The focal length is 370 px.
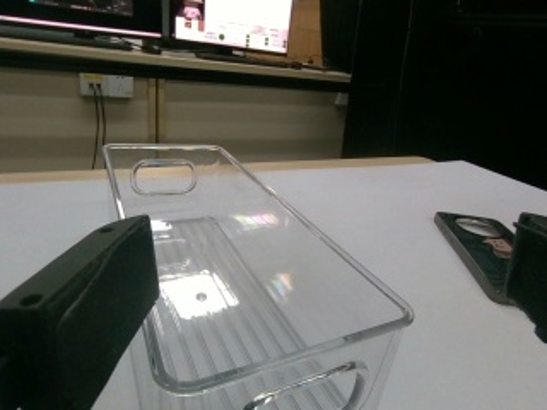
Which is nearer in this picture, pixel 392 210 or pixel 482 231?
pixel 482 231

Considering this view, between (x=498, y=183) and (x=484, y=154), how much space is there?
3.076ft

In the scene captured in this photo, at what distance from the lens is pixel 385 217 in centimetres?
42.5

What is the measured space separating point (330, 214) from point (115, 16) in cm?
161.1

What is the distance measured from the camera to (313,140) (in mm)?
2010

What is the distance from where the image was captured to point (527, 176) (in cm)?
127.4

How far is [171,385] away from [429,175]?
594 mm

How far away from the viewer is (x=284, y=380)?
0.409ft

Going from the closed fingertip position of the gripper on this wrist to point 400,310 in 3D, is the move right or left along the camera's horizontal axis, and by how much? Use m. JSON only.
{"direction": "right", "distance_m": 0.036}

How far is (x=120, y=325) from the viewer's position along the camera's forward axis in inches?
3.00

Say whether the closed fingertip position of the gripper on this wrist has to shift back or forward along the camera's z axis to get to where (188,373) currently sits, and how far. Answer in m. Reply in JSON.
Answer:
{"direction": "forward", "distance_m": 0.089}

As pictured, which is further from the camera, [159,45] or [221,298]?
[159,45]

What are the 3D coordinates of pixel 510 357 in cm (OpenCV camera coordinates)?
(15.5, 10.0, 23.2)

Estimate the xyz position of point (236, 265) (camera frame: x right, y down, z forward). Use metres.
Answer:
(-0.029, 0.049, 0.299)

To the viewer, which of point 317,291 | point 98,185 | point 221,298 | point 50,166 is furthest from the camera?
point 50,166

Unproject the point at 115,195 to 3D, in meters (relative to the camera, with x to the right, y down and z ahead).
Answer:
(-0.088, -0.005, 0.211)

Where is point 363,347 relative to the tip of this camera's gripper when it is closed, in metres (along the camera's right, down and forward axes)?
(0.017, 0.046, 0.023)

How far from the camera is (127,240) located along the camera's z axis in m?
0.080

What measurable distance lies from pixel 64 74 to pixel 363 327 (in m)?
1.438

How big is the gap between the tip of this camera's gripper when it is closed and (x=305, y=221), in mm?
103

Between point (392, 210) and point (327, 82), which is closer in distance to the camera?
point (392, 210)

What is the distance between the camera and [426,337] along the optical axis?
0.243 m

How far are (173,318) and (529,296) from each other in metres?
0.207

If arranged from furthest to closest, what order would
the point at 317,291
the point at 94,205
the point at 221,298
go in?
1. the point at 94,205
2. the point at 221,298
3. the point at 317,291

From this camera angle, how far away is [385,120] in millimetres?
1620

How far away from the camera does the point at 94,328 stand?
6.7 centimetres

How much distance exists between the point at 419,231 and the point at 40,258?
354mm
